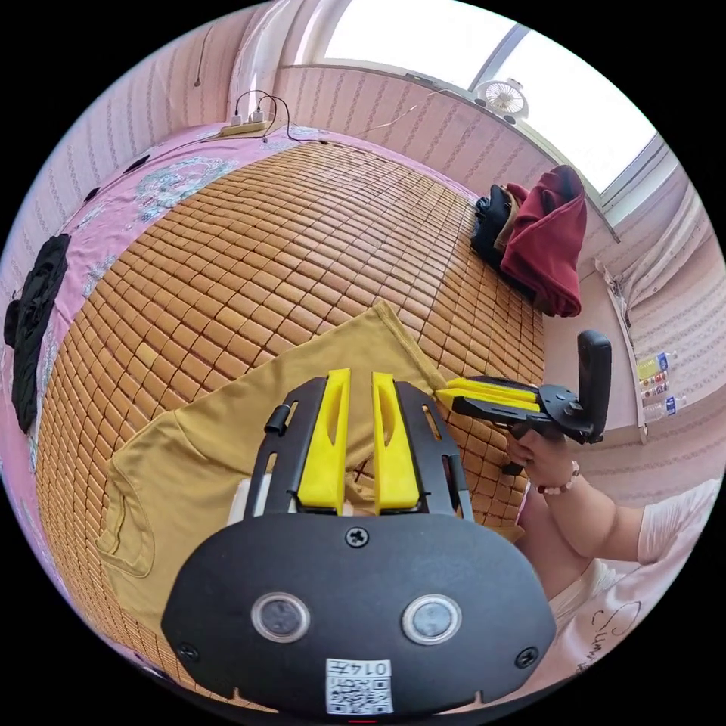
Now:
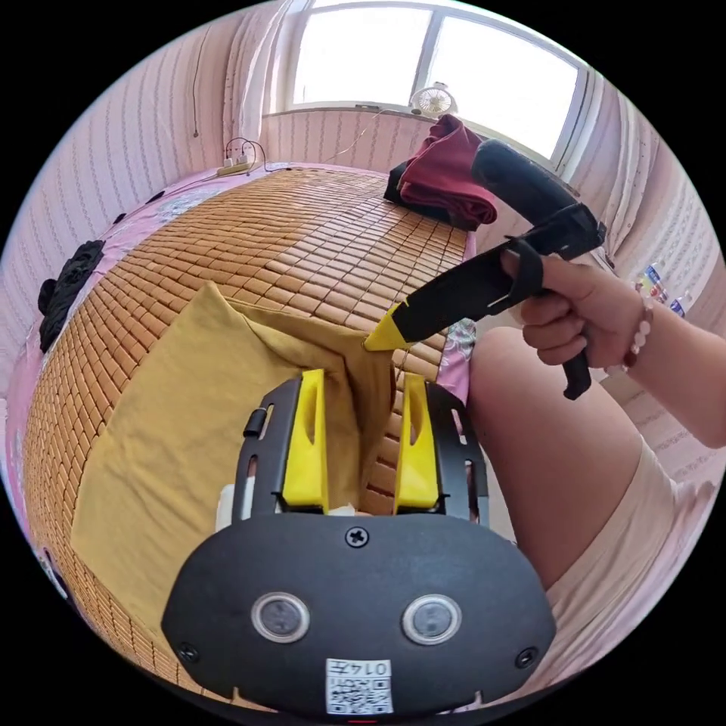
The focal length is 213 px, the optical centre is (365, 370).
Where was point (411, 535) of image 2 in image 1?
on the gripper
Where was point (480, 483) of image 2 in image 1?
on the gripper
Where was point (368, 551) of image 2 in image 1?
on the gripper
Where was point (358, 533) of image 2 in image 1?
on the gripper
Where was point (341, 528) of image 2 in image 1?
on the gripper
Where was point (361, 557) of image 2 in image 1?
on the gripper
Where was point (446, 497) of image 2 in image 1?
on the gripper
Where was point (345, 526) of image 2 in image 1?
on the gripper
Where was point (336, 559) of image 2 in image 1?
on the gripper
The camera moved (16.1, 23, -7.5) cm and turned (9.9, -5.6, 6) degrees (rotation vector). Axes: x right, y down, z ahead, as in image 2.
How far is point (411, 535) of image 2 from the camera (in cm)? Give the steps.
In image 1: it moves with the camera, so can't triangulate
Depth ≈ 4.6 cm
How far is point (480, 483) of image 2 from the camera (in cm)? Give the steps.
In image 1: it moves with the camera, so can't triangulate
Depth ≈ 6.5 cm
